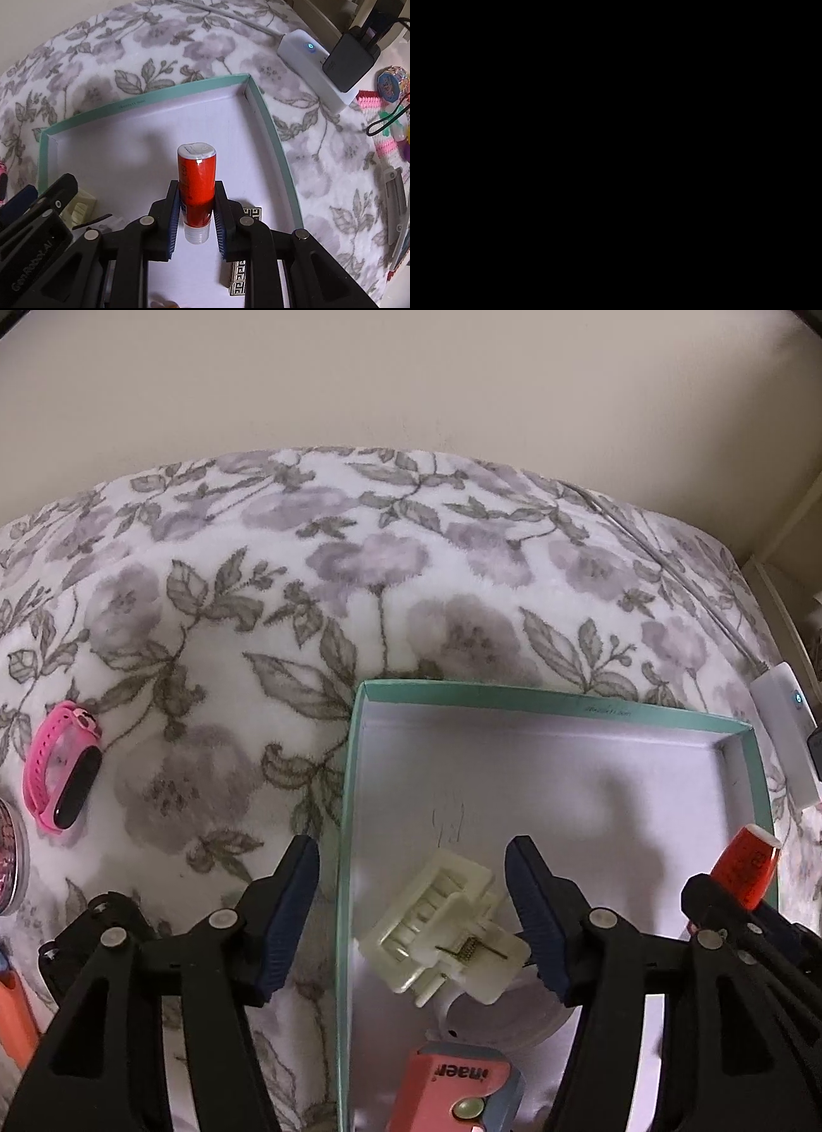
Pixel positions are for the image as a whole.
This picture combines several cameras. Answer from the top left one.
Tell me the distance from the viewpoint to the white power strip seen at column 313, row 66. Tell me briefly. The depth is 17.0cm.
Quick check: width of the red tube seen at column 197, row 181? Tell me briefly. 1.9cm wide.
